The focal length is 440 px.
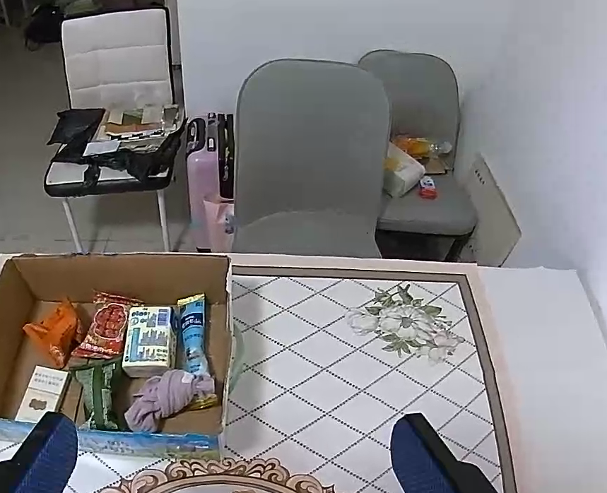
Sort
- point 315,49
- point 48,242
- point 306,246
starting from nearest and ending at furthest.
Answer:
point 306,246
point 315,49
point 48,242

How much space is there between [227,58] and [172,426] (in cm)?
120.1

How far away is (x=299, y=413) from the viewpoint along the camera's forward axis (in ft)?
1.816

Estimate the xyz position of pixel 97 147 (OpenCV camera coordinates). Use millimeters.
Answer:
(-671, -347, 1317)

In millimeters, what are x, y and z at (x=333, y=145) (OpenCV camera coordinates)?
(80, -257, 1089)

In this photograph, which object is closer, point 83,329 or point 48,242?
point 83,329

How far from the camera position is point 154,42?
53.07 inches

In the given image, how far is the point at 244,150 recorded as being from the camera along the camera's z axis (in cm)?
106.4

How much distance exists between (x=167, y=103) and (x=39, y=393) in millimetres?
1235

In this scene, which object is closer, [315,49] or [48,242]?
[315,49]

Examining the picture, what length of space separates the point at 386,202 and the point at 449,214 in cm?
20.9

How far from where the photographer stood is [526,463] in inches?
21.03

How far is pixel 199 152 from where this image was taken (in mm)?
1283

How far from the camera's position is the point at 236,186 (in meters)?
1.123

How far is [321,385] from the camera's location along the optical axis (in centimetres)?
58.6

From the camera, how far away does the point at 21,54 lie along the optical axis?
2.967 metres

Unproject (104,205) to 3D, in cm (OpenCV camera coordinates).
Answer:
(-86.3, -19.6, 177.3)

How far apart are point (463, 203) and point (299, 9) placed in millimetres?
802

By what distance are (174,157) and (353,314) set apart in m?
0.952

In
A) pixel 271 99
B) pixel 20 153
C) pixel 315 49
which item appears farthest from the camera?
pixel 20 153

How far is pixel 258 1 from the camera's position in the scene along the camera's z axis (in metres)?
1.199

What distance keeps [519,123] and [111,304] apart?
1.136 meters

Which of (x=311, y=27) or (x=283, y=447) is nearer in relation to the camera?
(x=283, y=447)
